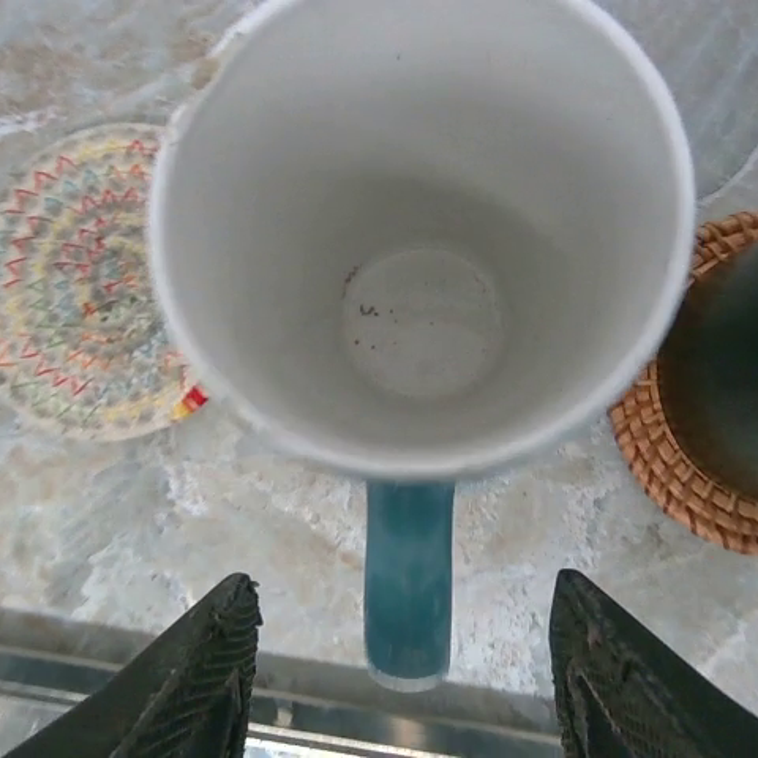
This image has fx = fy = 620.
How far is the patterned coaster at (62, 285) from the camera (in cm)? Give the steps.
True size ≈ 10.2 cm
Edges: (54, 144), (99, 442)
Size in the image = √((99 - 54)² + (442 - 144)²) = 301 px
Depth = focal length × true size / size in the image = 620 × 10.2 / 301 = 21.0 cm
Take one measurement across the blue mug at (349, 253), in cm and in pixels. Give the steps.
True size ≈ 7.6 cm
Edges: (166, 134), (595, 413)
Size in the image = √((595 - 166)² + (413 - 134)²) = 512 px
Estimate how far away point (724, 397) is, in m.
0.15
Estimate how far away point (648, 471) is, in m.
0.19
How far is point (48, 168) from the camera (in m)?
0.21
